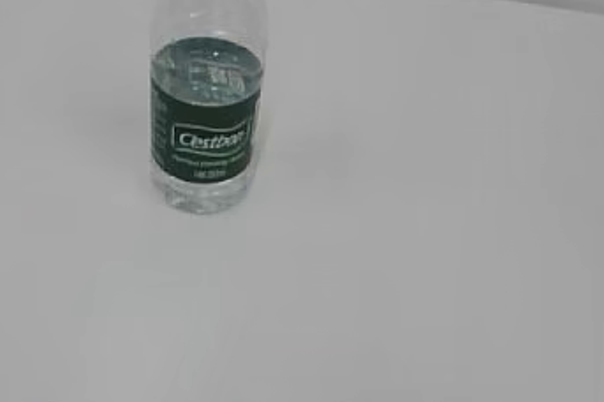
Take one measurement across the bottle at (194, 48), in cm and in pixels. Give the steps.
Real span ≈ 5.5 cm
Opposite edges: (152, 48), (265, 48)
Span in the image = 265 − 152 = 113 px
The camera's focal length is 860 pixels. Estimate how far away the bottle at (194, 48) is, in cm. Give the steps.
Distance = focal length × real span / span in the image = 860 × 5.5 / 113 = 41.9 cm
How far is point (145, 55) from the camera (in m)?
0.585
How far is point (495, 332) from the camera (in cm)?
44.7
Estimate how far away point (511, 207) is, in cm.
51.2
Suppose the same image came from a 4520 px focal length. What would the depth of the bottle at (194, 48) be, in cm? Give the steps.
Distance = focal length × real span / span in the image = 4520 × 5.5 / 113 = 220.0 cm
